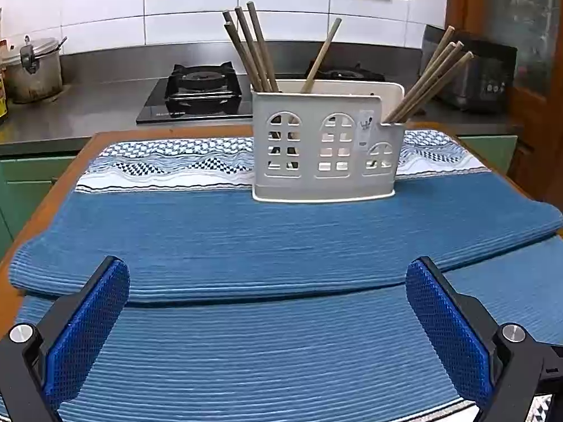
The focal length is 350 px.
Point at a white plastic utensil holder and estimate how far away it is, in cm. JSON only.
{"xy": [325, 145], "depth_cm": 40.0}
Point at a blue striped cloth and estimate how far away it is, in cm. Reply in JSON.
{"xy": [203, 243], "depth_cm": 35.9}
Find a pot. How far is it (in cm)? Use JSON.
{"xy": [33, 72], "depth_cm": 84.1}
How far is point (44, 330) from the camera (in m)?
0.065
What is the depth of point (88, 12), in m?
1.015
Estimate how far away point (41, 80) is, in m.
0.905
